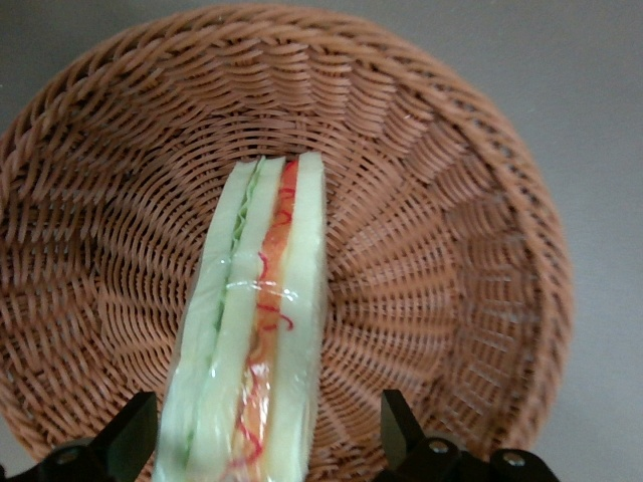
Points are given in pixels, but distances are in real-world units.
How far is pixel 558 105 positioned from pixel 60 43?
277 mm

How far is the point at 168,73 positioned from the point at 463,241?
6.56 inches

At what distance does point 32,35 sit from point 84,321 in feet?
0.530

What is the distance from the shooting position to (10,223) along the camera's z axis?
187 mm

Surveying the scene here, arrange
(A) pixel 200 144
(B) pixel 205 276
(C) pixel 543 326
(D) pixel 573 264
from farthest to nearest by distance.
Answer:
(D) pixel 573 264 > (A) pixel 200 144 > (C) pixel 543 326 > (B) pixel 205 276

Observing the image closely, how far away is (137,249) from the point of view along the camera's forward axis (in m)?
0.229

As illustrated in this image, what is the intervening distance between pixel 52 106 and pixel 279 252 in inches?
4.63

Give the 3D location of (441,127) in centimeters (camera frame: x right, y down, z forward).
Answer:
(5.5, -5.6, 18.1)

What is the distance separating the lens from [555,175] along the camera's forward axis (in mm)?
221

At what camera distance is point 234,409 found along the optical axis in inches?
5.53

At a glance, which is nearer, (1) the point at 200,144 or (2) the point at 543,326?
(2) the point at 543,326

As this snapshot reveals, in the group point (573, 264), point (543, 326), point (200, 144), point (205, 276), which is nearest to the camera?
point (205, 276)

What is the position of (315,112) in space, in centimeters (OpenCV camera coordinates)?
(-0.4, -6.8, 20.0)

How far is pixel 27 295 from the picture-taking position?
20.6cm

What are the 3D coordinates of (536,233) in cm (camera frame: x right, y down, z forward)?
(9.9, -0.6, 18.1)

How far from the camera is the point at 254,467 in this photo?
0.138 m

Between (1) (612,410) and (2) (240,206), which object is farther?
(1) (612,410)

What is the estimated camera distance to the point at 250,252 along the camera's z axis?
0.162 metres

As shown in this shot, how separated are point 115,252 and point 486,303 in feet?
0.696

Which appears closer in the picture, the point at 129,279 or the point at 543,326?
the point at 543,326

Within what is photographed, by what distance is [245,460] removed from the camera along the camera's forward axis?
0.138 metres

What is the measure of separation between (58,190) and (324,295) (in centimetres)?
14.5

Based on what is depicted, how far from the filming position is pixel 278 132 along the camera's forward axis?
207mm
